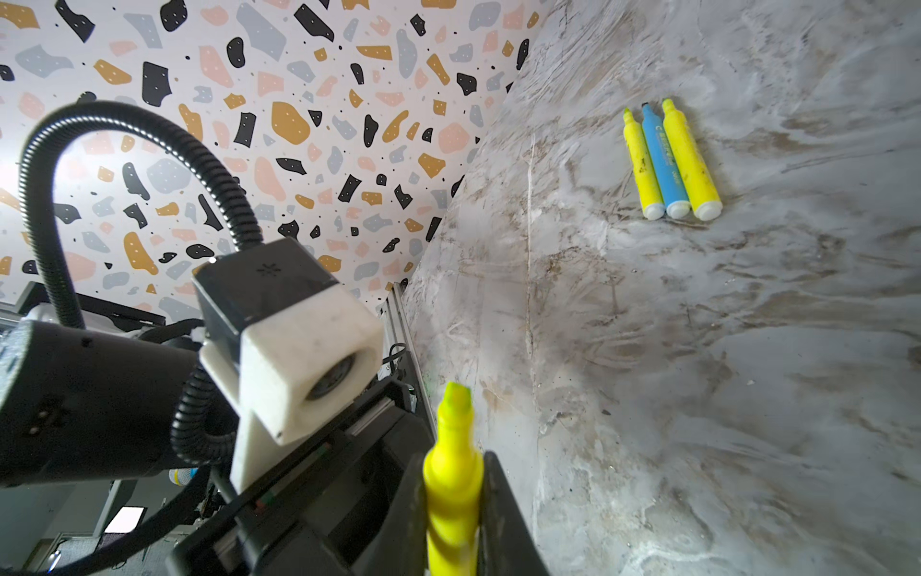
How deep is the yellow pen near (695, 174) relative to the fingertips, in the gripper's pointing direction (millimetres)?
Roughly 175mm.
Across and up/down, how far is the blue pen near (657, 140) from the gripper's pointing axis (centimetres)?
Right 17.2cm, up 6.7cm.
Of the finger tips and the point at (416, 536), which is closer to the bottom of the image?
The point at (416, 536).
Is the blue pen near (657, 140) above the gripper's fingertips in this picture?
Yes.
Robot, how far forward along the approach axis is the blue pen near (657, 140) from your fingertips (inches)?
Roughly 8.9in.
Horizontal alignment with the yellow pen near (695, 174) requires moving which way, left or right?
Right.
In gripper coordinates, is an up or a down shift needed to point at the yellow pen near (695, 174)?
Up.
